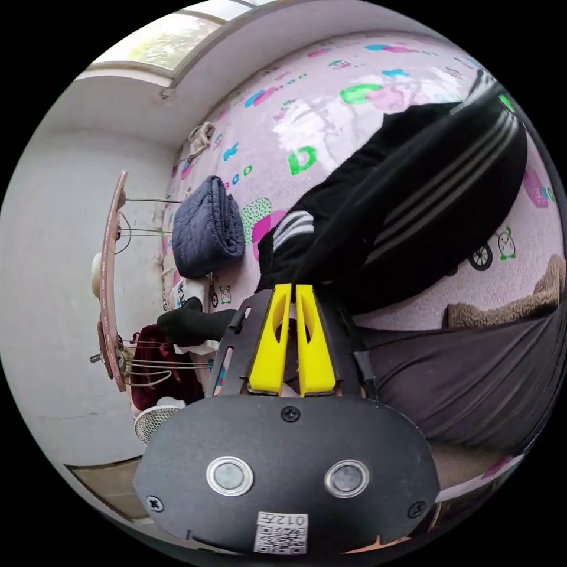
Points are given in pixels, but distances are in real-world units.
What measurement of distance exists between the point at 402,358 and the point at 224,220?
569mm

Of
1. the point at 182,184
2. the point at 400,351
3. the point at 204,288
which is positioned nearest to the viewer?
the point at 400,351

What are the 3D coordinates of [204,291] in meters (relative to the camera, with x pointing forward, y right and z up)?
(0.604, -0.319, -0.011)

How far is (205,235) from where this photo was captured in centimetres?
43.0

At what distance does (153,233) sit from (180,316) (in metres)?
1.163

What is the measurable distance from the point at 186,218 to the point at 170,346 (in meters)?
0.738

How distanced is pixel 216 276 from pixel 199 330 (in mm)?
266

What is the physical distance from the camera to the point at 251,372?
6.6 cm

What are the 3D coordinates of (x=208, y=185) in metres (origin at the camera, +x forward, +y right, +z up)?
(0.437, -0.248, 0.329)

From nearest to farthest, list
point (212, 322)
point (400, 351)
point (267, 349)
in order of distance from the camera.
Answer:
point (267, 349) → point (400, 351) → point (212, 322)

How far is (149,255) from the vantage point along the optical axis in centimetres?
103.8

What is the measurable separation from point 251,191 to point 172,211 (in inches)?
38.24

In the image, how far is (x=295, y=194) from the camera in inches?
16.03

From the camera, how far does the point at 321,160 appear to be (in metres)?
0.360

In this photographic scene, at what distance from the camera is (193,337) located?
0.421 metres

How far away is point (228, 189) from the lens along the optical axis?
59.0 cm

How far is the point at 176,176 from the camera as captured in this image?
3.596 feet

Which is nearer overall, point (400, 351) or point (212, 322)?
point (400, 351)

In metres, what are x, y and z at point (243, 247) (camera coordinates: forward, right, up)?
(0.511, -0.135, 0.132)

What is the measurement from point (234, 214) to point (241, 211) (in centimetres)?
3.3

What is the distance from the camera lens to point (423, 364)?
6.19 inches

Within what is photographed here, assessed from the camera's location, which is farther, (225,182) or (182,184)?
(182,184)

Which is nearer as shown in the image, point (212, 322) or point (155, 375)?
point (212, 322)
